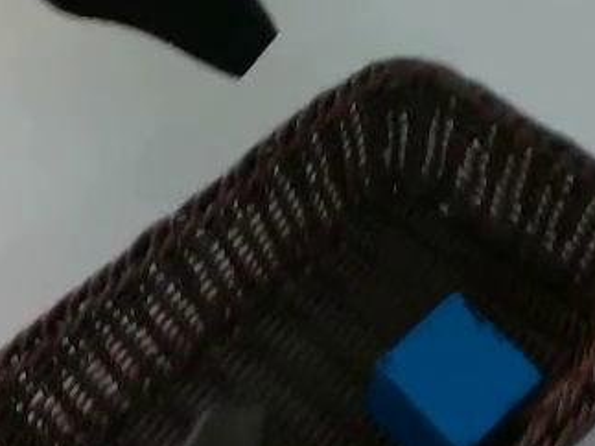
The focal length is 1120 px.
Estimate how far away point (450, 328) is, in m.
0.465
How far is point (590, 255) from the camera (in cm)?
52.5
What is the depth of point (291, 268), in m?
0.547
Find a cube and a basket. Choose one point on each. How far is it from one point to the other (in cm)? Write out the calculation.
Cube: pixel (457, 380), depth ≈ 45.2 cm
Basket: pixel (96, 330), depth ≈ 48.0 cm
Difference across the image ≈ 15.2 cm
Depth difference = 48.0 - 45.2 = 2.8 cm
Distance = sqrt(difference across the image^2 + depth difference^2) = sqrt(15.2^2 + 2.8^2) = 15.5 cm
